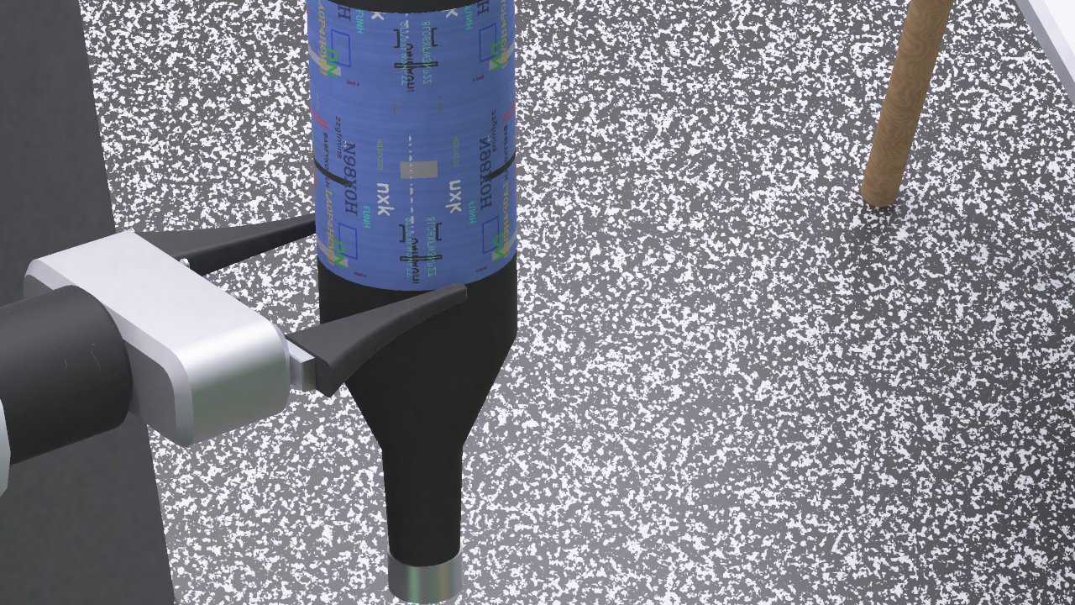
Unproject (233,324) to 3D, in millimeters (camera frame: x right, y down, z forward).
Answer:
(-106, 8, 1139)

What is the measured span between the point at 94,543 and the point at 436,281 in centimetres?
61.7

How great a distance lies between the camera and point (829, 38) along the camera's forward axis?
2522 millimetres

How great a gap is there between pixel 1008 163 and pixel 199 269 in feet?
4.424

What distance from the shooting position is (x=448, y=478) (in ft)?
4.163

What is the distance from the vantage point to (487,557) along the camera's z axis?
91.18 inches

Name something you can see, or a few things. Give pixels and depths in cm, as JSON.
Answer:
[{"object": "bottle", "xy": [416, 234], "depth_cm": 119.2}]

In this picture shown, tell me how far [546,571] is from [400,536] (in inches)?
40.88

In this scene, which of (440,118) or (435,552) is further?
(435,552)

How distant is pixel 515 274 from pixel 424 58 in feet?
0.363

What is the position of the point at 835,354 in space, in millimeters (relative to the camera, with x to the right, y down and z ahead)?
(219, 38, 2400)

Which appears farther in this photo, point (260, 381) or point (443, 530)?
point (443, 530)

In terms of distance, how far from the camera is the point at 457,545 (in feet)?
4.233

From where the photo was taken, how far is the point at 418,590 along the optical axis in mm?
1289

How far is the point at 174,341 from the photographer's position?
3.701 ft

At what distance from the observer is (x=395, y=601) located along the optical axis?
7.540 ft

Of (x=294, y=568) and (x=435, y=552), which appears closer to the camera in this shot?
(x=435, y=552)

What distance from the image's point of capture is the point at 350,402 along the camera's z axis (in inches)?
93.16
